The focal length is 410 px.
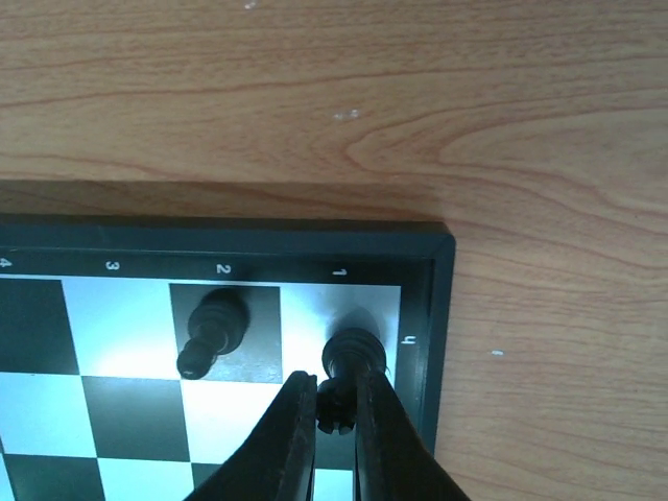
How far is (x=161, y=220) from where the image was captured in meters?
0.120

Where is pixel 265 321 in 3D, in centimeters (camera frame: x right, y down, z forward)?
(-2.0, 2.0, 11.6)

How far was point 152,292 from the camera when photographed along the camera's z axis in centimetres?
11.5

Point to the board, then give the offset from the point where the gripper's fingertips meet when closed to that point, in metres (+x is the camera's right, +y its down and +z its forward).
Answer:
(125,312), offset (-0.062, -0.016, 0.022)

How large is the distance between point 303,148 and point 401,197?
32mm

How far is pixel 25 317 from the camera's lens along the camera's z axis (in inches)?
4.72

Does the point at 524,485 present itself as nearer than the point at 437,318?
No

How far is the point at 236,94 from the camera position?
114 millimetres

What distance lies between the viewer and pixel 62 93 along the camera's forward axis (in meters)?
0.116

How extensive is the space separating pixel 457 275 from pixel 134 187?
0.103 metres

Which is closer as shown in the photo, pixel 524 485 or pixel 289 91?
pixel 289 91

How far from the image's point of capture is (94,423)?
0.427ft

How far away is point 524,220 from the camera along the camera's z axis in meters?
0.121

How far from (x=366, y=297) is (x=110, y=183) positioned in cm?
8.5

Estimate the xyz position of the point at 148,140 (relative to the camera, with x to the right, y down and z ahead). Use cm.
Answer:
(-5.4, -3.2, 11.9)

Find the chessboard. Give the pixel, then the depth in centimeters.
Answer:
(444, 303), 11.2 centimeters

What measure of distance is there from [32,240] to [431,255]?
0.361ft

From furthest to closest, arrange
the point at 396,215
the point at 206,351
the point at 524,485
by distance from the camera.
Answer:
the point at 524,485, the point at 396,215, the point at 206,351

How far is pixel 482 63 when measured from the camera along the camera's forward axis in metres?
0.108
